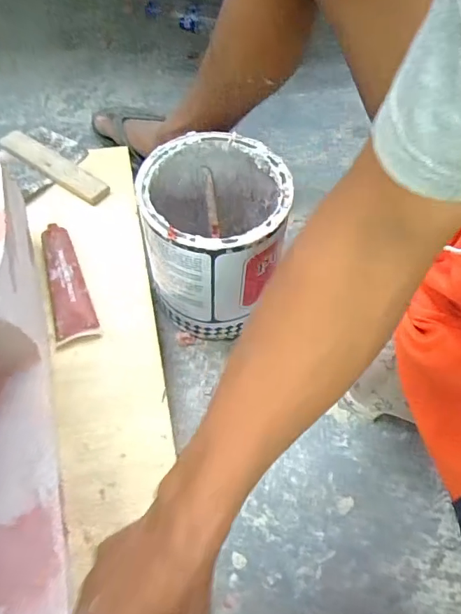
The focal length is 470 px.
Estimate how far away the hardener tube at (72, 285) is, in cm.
58.4
